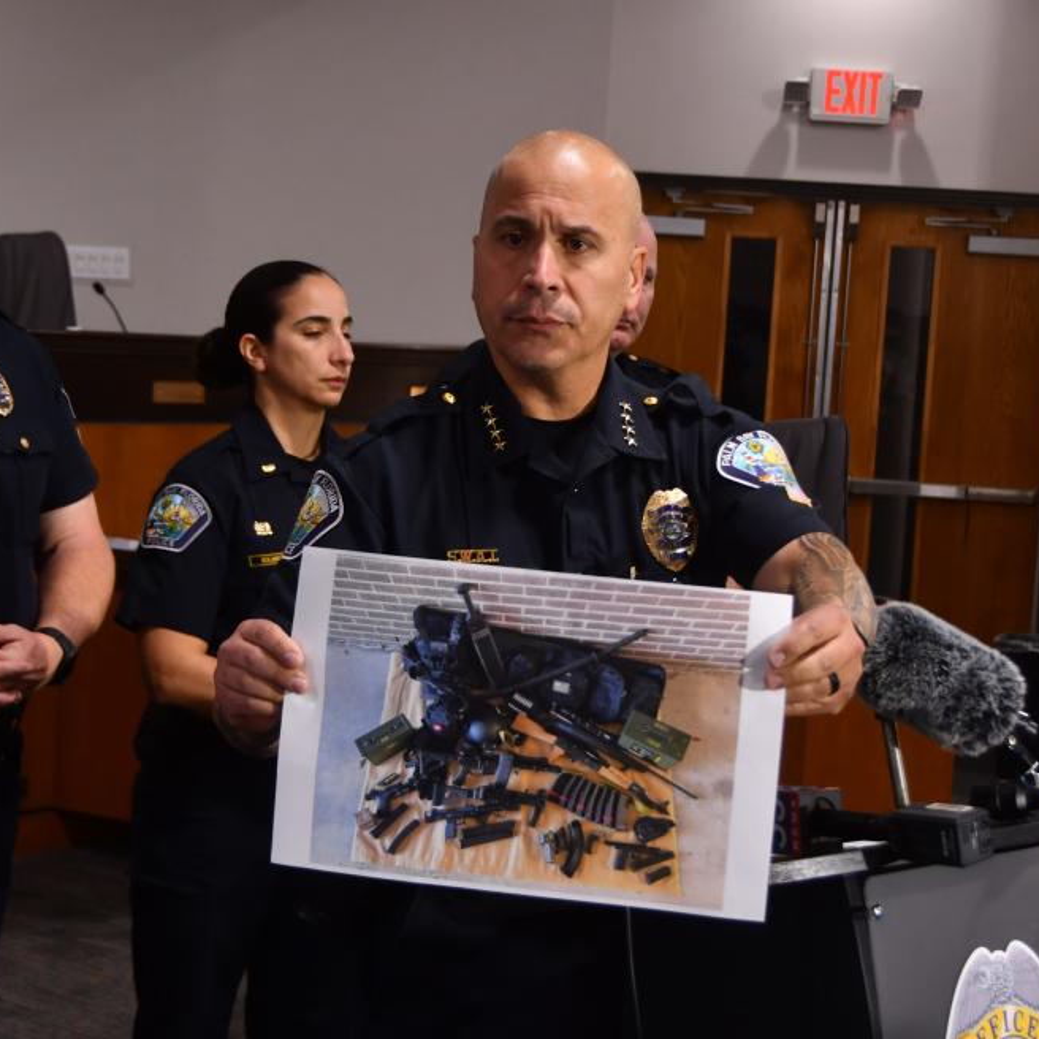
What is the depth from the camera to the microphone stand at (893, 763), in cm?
177.7
